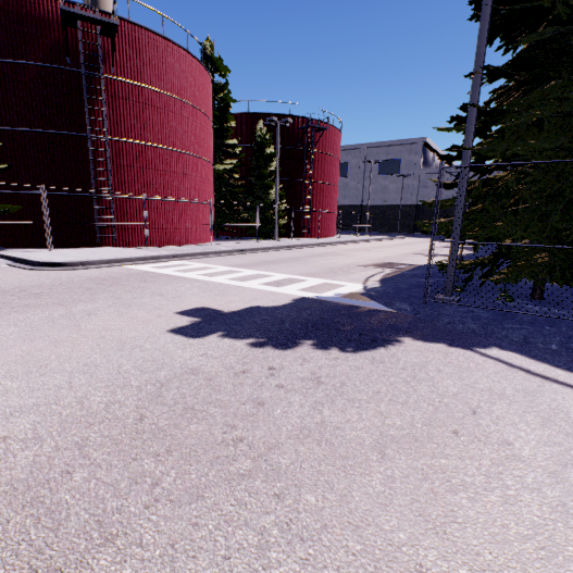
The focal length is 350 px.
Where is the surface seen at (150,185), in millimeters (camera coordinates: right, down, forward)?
(-8341, -6151, 21462)

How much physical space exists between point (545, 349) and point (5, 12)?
2545cm

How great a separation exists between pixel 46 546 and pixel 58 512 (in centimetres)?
26

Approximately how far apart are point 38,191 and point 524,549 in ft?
76.1

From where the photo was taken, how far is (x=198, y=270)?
13.5 metres

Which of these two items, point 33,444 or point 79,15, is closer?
point 33,444

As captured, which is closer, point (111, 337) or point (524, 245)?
point (111, 337)

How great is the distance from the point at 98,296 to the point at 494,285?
11.6 metres

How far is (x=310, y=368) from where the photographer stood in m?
4.75

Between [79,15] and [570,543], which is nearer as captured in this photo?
[570,543]

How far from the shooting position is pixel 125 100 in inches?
781

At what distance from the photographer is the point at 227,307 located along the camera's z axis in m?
7.94

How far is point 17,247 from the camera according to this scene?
1903 centimetres

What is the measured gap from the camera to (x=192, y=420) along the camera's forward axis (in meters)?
3.41

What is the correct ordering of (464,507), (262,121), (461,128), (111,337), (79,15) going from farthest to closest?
(262,121)
(79,15)
(461,128)
(111,337)
(464,507)

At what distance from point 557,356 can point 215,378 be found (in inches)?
208

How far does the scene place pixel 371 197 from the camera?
66.0 meters

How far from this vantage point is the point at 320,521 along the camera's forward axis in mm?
2282

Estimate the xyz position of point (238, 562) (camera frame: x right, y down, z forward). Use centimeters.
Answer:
(-28, 163, 198)

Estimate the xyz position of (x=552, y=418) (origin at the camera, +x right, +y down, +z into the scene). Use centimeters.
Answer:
(282, 140, 368)

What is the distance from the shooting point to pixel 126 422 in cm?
333

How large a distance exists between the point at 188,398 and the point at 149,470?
1.15 metres

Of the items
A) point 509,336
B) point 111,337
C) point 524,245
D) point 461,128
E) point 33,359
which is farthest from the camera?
point 461,128
